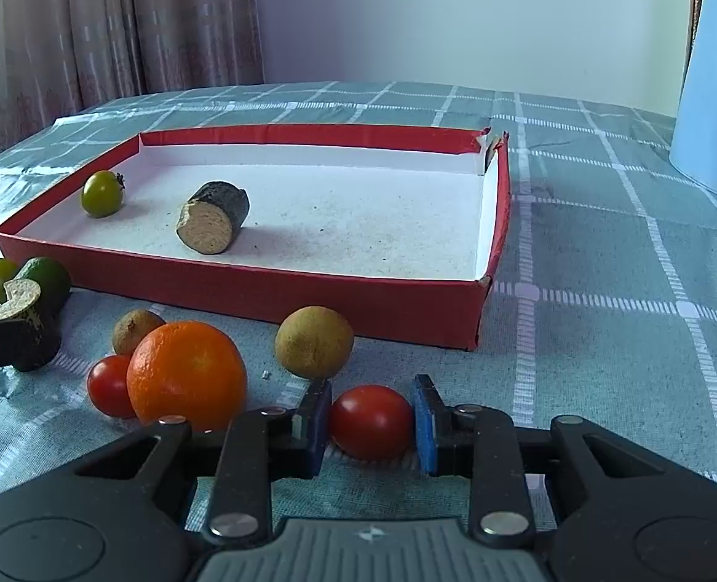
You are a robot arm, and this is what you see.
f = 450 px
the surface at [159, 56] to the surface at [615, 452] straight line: 126.9 centimeters.
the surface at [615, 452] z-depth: 7.3 centimeters.
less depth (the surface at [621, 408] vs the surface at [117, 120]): The surface at [621, 408].
